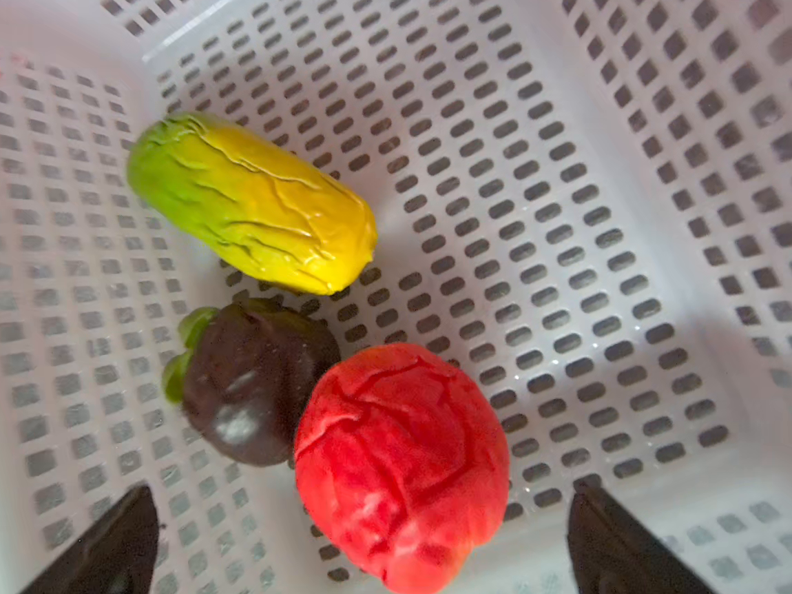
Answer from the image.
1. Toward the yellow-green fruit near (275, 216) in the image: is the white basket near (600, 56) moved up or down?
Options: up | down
down
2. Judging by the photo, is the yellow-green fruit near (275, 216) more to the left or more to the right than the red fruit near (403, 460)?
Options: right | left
left
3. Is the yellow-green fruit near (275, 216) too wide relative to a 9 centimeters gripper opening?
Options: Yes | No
No
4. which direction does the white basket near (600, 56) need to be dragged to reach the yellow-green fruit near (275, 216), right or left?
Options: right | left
left
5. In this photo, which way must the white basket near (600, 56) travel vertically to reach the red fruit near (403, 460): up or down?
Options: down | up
down
